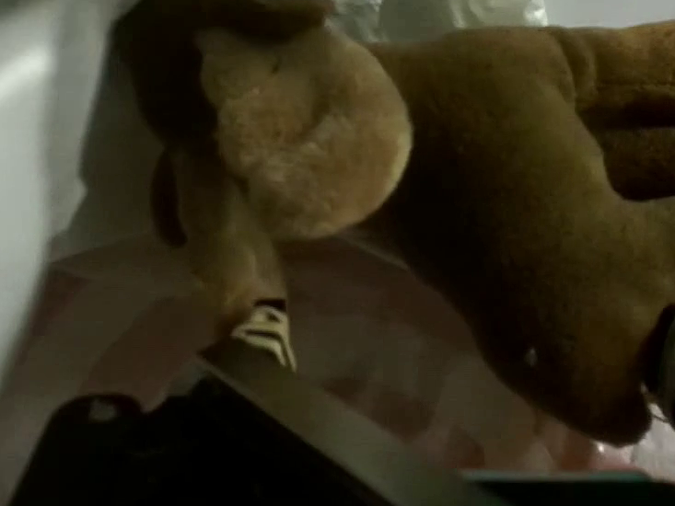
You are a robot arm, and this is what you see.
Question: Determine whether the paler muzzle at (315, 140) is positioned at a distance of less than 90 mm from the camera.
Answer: No

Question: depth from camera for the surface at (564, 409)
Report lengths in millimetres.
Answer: Approximately 153 mm

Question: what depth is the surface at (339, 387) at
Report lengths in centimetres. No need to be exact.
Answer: Approximately 22 cm

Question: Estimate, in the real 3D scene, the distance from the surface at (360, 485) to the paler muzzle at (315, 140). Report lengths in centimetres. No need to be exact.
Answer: Approximately 7 cm

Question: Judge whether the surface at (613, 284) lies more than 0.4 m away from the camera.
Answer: No

